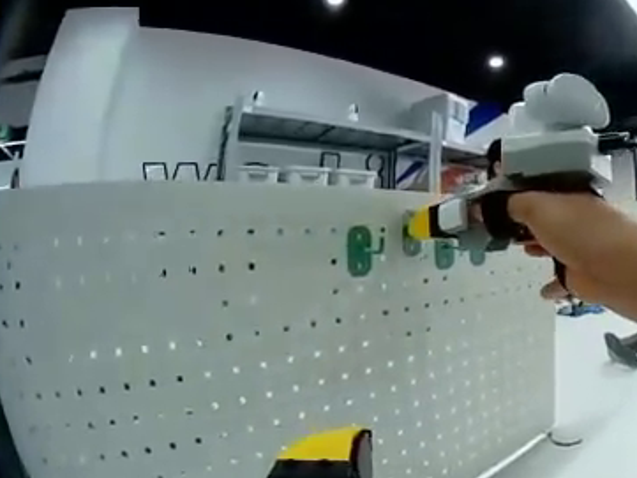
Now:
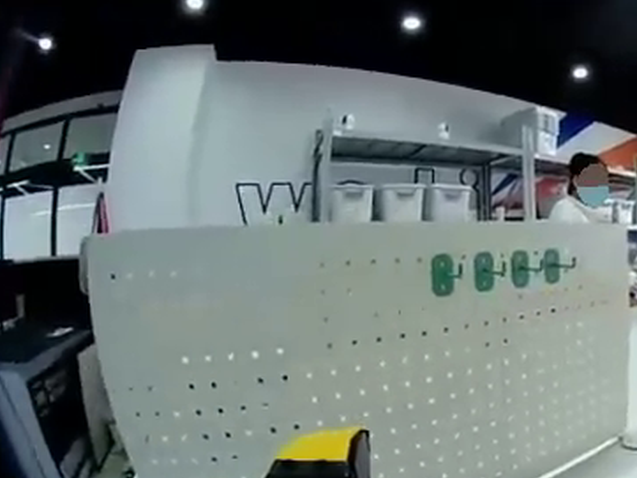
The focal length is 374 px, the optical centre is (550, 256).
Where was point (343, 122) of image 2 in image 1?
[253, 98]
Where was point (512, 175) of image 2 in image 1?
[418, 163]
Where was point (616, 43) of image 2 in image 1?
[536, 35]
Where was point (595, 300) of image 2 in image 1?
[522, 284]
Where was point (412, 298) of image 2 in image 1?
[324, 279]
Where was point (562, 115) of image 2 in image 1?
[472, 104]
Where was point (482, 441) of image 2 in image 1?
[408, 446]
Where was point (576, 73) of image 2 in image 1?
[492, 62]
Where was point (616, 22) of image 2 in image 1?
[540, 13]
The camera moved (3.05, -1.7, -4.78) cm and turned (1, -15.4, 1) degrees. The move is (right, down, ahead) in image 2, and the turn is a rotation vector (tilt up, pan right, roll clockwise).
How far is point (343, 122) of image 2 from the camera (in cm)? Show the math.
Match in image 1: (253, 98)
Lens distortion: too large to triangulate
Estimated depth ≈ 188.5 cm
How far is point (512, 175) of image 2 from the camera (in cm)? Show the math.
Match in image 1: (418, 163)
Lens distortion: too large to triangulate
Estimated depth ≈ 341.2 cm
